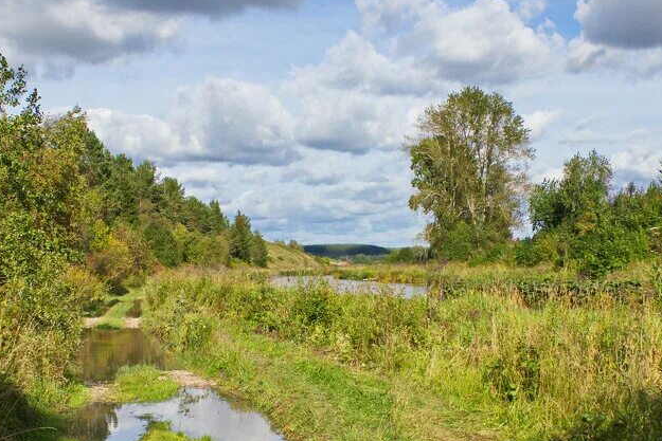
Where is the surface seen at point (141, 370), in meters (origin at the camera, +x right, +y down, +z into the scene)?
(-4.16, 3.32, 14.20)

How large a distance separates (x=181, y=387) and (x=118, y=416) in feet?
7.94

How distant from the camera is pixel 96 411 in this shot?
10933mm

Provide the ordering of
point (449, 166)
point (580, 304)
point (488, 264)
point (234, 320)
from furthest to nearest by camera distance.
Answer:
point (449, 166), point (488, 264), point (234, 320), point (580, 304)

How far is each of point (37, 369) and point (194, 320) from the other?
750 centimetres

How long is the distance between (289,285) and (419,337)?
799 cm

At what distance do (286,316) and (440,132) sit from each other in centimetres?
3459

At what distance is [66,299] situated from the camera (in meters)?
13.3

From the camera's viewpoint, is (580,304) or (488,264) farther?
(488,264)

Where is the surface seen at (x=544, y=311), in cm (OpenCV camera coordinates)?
(338, 146, 1026)

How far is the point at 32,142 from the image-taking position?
1353 centimetres

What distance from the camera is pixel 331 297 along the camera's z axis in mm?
16476

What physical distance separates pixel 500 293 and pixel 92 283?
1668 cm

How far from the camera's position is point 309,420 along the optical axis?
375 inches

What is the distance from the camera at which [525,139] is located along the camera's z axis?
49.7 metres

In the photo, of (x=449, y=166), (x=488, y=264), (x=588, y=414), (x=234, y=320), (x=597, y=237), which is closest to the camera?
(x=588, y=414)

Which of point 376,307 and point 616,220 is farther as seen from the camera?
point 616,220

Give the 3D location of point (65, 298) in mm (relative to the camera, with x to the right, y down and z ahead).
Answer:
(-5367, 1615, 13257)

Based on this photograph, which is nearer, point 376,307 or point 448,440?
point 448,440

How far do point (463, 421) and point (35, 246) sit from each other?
8.64 metres

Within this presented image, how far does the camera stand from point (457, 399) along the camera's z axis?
9421 mm

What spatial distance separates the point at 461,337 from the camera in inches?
458

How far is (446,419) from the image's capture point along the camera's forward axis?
8.58 metres
